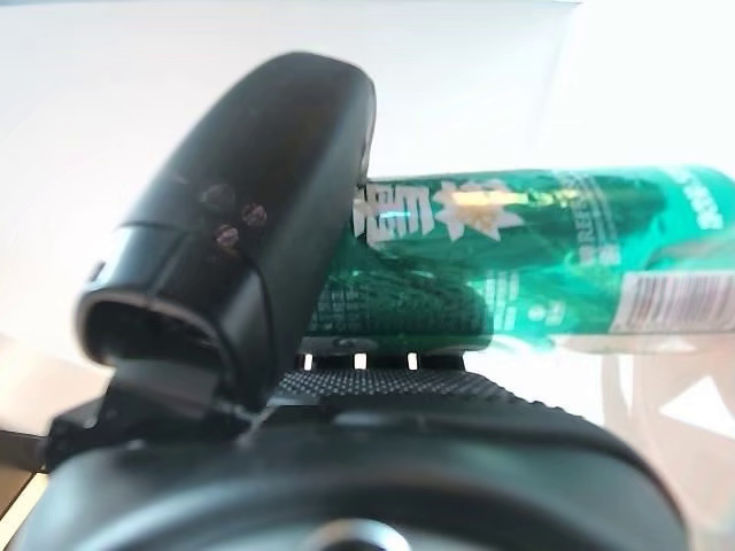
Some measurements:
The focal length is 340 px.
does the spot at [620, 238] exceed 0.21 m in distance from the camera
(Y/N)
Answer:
N
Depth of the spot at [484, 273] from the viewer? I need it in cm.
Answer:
I'd say 8.2 cm.
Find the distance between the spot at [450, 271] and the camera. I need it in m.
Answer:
Roughly 0.082 m from the viewpoint.
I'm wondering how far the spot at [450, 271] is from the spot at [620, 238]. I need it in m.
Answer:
Roughly 0.042 m in a straight line.
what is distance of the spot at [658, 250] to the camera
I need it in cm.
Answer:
Approximately 8.3 cm.
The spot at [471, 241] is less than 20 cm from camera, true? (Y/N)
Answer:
Y
